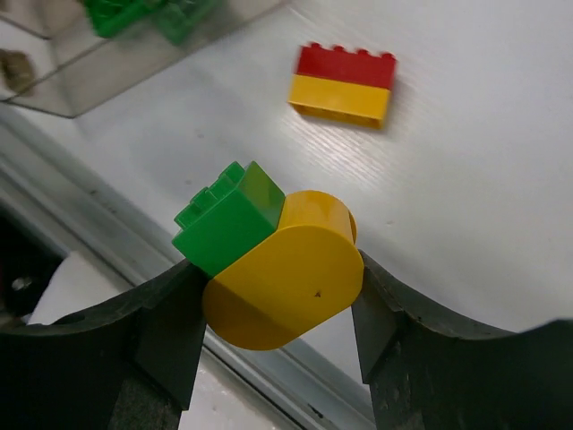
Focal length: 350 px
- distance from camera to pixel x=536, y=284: 22.5 centimeters.
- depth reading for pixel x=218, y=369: 28.4 centimeters.
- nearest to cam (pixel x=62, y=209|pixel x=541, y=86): Pixel x=541, y=86.
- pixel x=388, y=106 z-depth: 24.6 centimeters.
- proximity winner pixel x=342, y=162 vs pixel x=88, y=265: Pixel x=342, y=162.
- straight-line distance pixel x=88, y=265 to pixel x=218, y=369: 14.6 centimeters.
